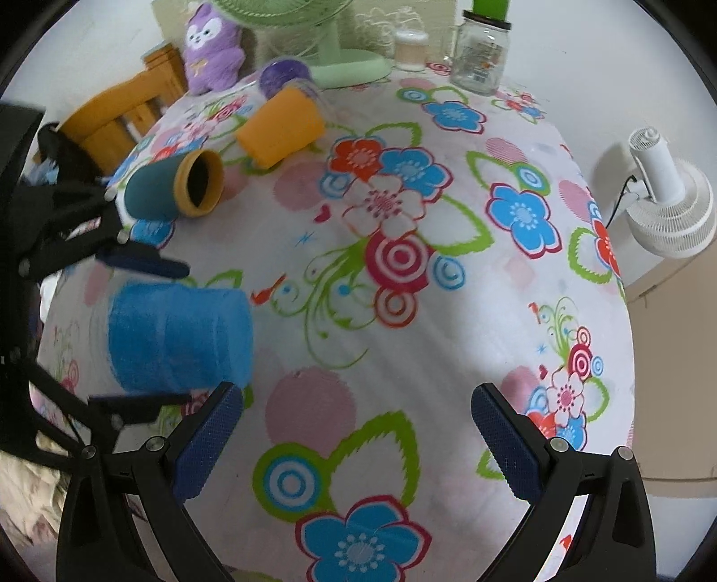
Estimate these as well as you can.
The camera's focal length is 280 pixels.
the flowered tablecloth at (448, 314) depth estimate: 0.18 m
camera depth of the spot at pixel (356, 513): 0.14 m
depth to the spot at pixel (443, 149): 0.24 m
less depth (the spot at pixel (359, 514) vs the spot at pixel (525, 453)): the spot at pixel (525, 453)
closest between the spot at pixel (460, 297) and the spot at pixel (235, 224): the spot at pixel (460, 297)
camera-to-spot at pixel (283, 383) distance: 0.17 m
